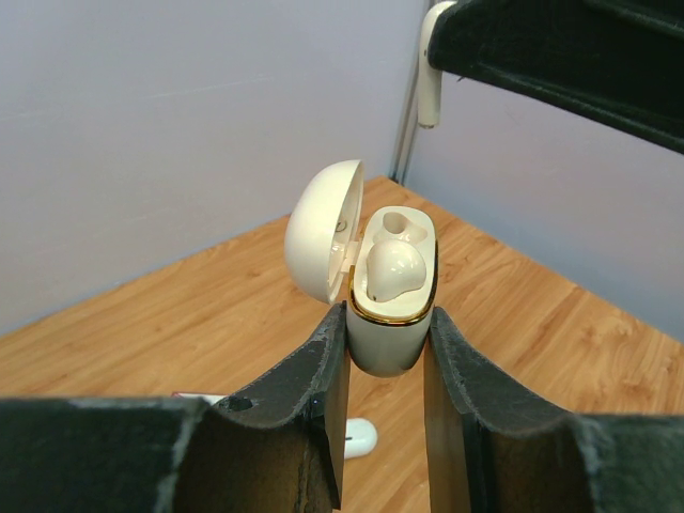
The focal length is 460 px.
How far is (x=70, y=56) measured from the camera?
468mm

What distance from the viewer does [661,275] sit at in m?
0.699

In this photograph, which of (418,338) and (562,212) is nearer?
(418,338)

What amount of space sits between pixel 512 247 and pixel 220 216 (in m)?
0.540

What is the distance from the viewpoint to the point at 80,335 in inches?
22.22

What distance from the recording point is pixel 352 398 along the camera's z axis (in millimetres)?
533

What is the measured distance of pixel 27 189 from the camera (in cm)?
50.1

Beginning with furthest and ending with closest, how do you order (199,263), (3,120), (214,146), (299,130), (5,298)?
(299,130), (199,263), (214,146), (5,298), (3,120)

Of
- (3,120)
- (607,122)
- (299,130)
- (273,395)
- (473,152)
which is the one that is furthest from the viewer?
(473,152)

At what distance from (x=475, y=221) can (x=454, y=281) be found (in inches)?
9.45

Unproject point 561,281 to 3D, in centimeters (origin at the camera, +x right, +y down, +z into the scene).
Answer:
(37.8, 4.3, 75.6)

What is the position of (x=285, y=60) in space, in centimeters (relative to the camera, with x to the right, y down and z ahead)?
(-7.5, -27.0, 64.9)

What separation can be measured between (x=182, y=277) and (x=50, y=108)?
0.849 ft

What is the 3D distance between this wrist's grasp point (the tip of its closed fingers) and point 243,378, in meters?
0.429

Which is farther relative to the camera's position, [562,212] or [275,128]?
[562,212]

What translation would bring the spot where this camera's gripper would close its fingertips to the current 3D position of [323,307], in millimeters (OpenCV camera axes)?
(-40, 51, 498)

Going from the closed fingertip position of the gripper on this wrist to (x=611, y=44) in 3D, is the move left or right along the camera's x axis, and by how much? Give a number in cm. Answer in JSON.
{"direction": "right", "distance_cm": 4.8}

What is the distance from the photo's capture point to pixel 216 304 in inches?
24.68

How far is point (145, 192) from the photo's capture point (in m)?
0.600

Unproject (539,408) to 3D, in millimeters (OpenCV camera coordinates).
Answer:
(32, 25, 71)

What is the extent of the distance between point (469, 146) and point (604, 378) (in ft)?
1.563

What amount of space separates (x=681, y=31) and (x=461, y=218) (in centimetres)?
85.7

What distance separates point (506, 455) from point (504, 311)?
679mm

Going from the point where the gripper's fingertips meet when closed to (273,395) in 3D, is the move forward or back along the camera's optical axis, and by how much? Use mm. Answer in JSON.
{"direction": "back", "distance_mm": 67}

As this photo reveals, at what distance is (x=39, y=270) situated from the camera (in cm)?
55.2

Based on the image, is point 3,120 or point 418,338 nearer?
point 418,338

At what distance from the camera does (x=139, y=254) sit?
2.095ft
